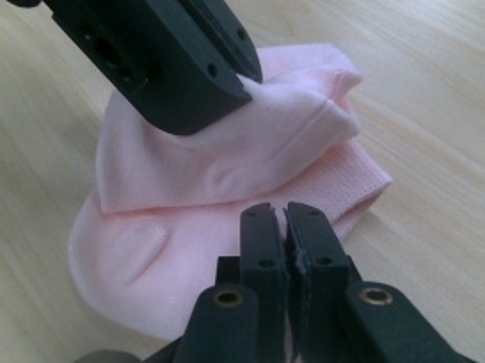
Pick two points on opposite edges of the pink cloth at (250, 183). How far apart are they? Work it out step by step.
Real span ≈ 9.1 cm
Edges: (69, 238), (363, 150)
Apparent span = √((363 − 69)² + (238 − 150)²) = 307 px
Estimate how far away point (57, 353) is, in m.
0.107
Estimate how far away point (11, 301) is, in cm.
11.6
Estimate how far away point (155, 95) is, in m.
0.081
